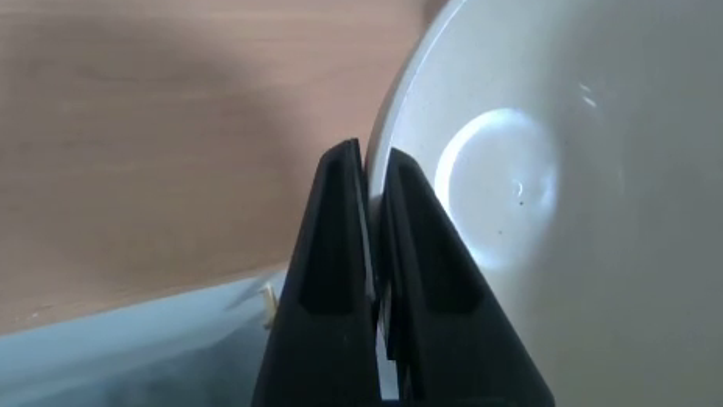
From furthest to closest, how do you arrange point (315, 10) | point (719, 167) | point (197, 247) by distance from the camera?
point (315, 10) → point (197, 247) → point (719, 167)

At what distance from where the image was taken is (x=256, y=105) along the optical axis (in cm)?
25.1

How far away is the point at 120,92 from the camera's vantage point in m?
0.221

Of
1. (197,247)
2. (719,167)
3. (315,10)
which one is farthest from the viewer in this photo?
(315,10)

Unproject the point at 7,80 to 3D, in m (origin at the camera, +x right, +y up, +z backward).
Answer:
(-0.148, 0.051, -0.200)

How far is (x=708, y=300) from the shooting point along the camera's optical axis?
15.2 centimetres

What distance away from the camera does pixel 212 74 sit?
0.810 ft

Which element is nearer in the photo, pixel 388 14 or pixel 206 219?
pixel 206 219

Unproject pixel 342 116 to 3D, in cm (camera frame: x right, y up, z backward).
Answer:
(-1.1, 4.7, -27.2)

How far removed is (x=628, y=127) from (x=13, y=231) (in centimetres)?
21.5

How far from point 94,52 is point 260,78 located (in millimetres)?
79

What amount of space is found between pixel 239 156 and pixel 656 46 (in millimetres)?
168

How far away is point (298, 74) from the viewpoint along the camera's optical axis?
0.271 m

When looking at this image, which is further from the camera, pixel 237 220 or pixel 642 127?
pixel 237 220

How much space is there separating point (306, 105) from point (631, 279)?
17.0 centimetres

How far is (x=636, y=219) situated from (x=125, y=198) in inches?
7.36

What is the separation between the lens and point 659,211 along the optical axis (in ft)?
0.527

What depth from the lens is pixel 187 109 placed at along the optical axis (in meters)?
0.232

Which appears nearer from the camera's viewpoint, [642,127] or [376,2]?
[642,127]

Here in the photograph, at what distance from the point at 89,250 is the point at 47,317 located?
0.028m

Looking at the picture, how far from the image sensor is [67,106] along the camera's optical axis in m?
0.207

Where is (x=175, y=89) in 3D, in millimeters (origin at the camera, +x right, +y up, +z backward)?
(-89, 54, -234)

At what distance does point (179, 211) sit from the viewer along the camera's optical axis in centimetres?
21.0
